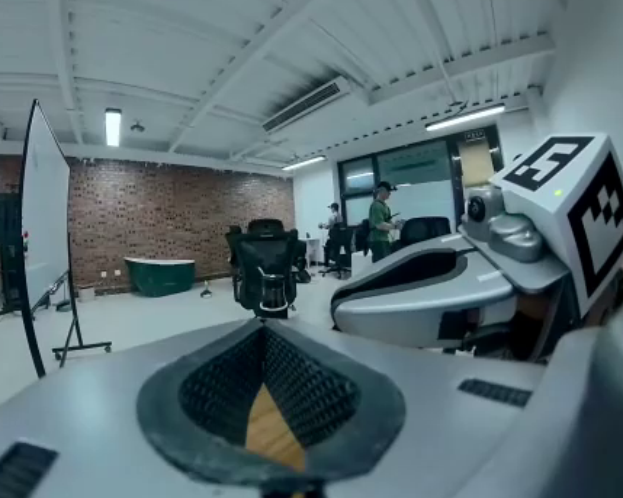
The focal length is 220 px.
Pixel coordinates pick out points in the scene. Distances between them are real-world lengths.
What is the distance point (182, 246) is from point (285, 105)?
129.09 inches

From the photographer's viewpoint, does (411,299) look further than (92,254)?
No

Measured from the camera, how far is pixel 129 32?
924 mm

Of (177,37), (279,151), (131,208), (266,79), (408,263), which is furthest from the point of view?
(279,151)

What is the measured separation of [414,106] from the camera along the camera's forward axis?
328.7 centimetres

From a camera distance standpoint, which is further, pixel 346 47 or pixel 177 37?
pixel 346 47

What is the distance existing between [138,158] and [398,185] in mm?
5492

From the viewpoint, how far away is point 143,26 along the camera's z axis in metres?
0.931

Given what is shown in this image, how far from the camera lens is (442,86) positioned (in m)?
2.625

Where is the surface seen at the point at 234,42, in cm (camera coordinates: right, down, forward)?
(-64.4, -199.5, 148.1)

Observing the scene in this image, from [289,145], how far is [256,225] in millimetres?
3692

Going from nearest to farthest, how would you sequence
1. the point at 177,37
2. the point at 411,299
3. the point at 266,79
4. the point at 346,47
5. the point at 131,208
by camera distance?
the point at 411,299, the point at 177,37, the point at 346,47, the point at 266,79, the point at 131,208

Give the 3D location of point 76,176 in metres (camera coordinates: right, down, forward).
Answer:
(-3.919, -1.127, 2.245)

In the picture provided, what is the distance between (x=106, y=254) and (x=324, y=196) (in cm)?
493.2

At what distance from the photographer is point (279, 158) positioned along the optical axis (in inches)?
211.73

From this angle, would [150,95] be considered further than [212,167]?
No

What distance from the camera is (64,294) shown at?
1950mm

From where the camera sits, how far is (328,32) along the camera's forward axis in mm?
1550

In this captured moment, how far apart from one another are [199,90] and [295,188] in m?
3.914

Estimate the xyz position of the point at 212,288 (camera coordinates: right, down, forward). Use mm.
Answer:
(-1813, 782, 3843)

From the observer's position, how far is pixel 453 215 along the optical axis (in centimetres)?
420.7

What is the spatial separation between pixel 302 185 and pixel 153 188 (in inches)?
146.50

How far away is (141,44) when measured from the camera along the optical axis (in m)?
1.107
